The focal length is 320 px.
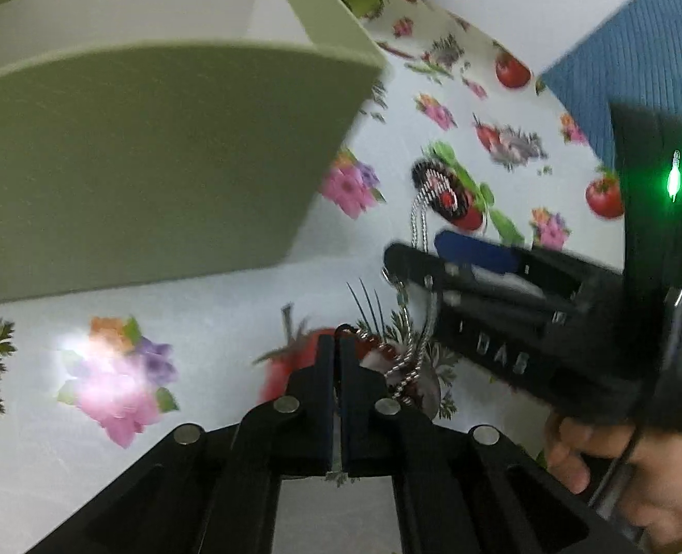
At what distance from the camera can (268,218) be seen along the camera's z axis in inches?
4.23

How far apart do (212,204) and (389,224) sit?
127 mm

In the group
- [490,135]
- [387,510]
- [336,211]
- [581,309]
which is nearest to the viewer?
[581,309]

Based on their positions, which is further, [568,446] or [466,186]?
[466,186]

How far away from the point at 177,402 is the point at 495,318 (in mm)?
126

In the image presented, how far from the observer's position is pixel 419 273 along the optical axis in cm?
15.5

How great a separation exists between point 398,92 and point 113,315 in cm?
30.7

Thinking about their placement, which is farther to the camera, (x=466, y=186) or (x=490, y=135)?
(x=490, y=135)

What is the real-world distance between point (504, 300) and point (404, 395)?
74 mm

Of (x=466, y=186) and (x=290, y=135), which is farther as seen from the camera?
(x=466, y=186)

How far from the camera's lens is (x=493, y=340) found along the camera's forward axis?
0.308 ft

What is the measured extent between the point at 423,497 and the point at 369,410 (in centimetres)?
3.3

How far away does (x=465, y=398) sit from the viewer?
175mm

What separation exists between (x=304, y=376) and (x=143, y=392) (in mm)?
73

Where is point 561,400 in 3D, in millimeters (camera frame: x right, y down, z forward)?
(70, 40, 77)

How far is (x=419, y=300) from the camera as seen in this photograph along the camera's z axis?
0.598ft

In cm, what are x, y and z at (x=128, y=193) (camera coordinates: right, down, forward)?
(-5.7, -2.2, 6.9)

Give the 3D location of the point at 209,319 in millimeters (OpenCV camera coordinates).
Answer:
(-58, 19, 131)

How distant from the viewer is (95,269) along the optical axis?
0.096 m

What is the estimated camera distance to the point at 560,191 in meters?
0.303

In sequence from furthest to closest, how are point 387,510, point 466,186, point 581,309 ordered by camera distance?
point 466,186 → point 387,510 → point 581,309

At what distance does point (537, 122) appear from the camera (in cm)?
34.5

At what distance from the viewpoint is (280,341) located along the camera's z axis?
14.0cm
